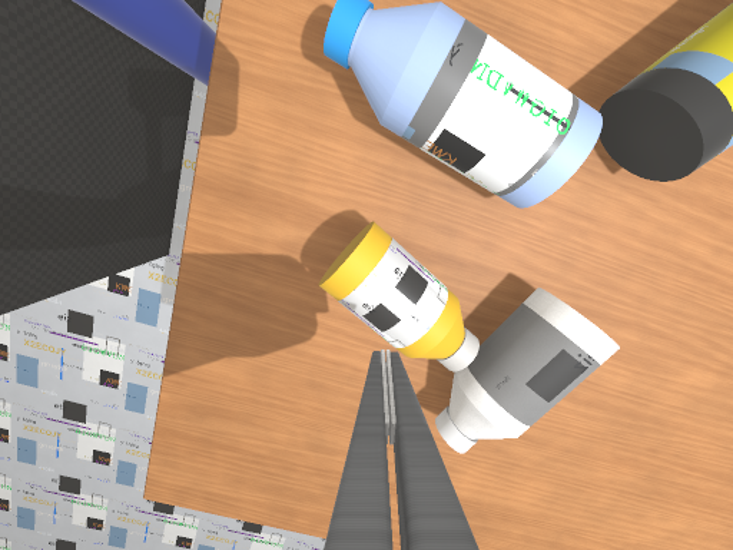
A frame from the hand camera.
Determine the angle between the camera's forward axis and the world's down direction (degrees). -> Approximately 17°
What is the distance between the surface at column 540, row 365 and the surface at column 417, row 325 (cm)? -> Approximately 8.1 cm
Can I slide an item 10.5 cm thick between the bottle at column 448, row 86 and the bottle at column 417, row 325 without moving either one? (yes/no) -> No
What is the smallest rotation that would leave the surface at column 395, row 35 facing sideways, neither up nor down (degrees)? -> Approximately 58°
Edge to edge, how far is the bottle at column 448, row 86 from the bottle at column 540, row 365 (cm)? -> Approximately 5.9 cm
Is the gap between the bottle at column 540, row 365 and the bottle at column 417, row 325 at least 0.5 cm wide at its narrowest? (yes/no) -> Yes
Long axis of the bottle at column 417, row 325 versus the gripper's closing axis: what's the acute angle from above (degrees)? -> Approximately 41°
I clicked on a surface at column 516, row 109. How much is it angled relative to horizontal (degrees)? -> Approximately 1°
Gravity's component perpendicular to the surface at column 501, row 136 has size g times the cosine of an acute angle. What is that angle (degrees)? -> Approximately 23°
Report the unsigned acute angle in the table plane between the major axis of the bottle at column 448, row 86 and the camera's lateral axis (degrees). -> Approximately 29°
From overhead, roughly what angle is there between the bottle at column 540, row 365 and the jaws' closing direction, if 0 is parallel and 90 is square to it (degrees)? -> Approximately 53°
